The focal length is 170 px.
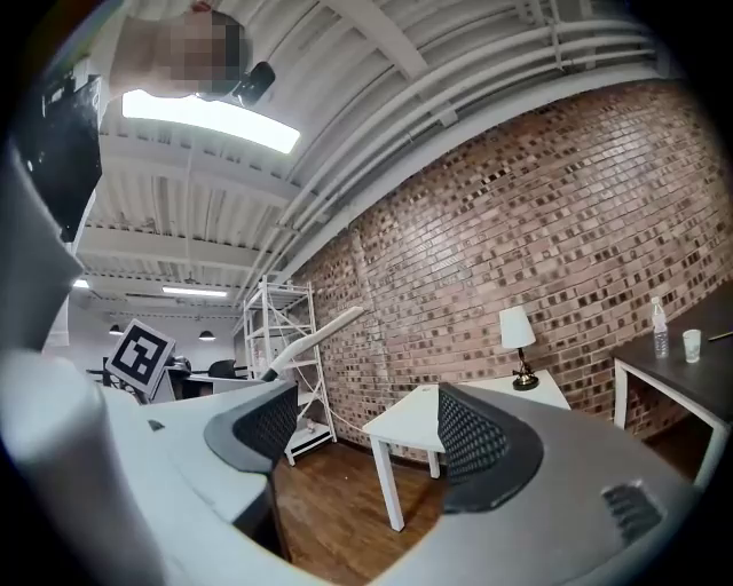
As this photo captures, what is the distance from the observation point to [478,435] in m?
0.06

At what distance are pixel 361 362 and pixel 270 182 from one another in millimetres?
2102

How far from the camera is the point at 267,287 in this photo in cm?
177.5

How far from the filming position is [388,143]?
1171 millimetres

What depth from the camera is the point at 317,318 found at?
2093 mm

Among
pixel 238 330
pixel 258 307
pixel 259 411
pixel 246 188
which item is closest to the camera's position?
pixel 259 411

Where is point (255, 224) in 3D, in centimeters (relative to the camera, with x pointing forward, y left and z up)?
(224.8, 167.8, 108.2)

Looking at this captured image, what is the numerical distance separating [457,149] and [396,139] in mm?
499

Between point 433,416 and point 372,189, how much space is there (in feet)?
6.23

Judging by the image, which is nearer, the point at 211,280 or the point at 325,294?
the point at 325,294

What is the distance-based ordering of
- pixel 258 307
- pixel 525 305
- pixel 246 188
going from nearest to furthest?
pixel 525 305 → pixel 246 188 → pixel 258 307

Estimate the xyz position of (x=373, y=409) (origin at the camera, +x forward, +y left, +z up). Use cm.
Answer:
(140.1, -6.4, -102.4)

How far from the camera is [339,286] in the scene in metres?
1.84

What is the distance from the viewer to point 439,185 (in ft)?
3.72

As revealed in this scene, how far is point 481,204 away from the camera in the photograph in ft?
3.05

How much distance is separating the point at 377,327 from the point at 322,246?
1316mm

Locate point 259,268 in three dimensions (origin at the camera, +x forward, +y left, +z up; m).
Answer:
(2.834, 1.955, 0.507)

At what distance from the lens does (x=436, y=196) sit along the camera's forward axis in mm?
1146

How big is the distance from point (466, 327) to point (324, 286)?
1.58 meters

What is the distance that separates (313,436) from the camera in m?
1.62

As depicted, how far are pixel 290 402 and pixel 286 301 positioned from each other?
251.4 cm

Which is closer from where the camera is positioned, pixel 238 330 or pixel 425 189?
pixel 425 189

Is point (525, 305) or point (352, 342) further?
point (352, 342)
